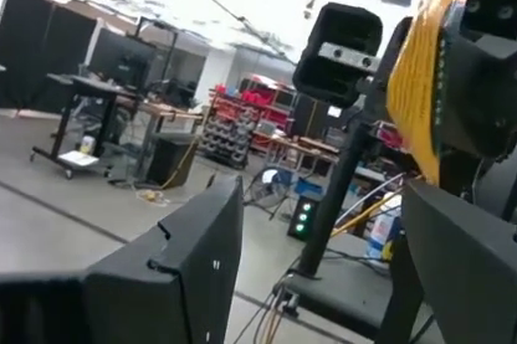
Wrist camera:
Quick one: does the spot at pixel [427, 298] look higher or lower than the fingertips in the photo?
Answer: lower
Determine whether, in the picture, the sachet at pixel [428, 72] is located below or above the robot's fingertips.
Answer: above
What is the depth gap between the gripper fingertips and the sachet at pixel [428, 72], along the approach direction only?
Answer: about 29mm
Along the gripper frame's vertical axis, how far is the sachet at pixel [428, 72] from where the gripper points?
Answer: 27mm up
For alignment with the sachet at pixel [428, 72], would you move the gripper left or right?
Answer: right
